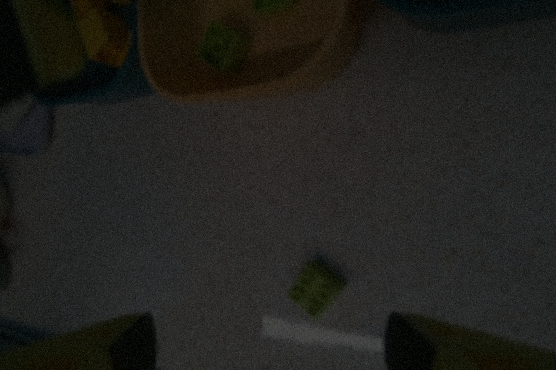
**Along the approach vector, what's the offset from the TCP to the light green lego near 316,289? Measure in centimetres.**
13.8

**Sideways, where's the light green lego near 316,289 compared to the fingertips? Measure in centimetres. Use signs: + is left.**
-3.6

